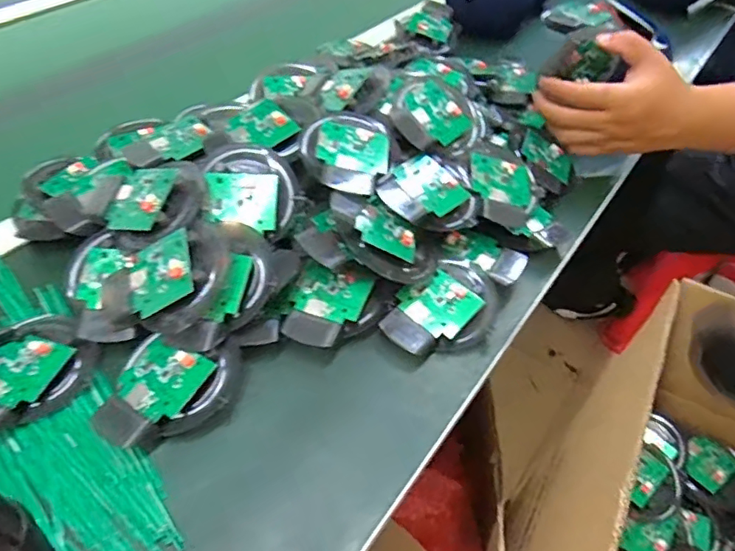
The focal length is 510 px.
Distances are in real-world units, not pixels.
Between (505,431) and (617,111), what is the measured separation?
913 mm

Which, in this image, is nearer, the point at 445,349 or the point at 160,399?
the point at 160,399

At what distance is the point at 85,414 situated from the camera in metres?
0.360

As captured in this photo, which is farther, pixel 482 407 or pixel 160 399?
pixel 482 407

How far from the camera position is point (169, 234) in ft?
1.297

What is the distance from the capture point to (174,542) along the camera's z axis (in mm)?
309

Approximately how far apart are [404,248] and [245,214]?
132 mm

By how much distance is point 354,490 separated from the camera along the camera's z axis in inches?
13.30

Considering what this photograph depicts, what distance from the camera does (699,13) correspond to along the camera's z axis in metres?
1.031

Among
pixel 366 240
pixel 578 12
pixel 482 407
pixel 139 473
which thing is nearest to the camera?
pixel 139 473

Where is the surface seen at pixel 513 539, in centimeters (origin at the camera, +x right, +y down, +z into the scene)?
(20.3, 36.5, 70.0)

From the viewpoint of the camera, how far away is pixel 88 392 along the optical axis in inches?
14.59

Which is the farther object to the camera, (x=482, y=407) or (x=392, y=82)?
(x=482, y=407)

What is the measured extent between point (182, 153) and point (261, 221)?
121mm

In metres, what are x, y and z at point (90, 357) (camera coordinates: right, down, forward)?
(-0.206, 0.061, 0.382)

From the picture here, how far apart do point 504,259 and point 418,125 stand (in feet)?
0.473

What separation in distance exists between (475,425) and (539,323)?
61.9cm

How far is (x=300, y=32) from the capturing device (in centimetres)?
98.2

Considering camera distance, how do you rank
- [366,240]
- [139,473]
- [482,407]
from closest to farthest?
[139,473]
[366,240]
[482,407]

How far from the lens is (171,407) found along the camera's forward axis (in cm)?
34.7

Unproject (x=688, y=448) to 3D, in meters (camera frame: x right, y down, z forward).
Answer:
(0.387, 0.209, 0.610)

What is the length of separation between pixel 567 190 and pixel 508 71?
21.1 centimetres

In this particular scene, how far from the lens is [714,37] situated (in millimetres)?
1046
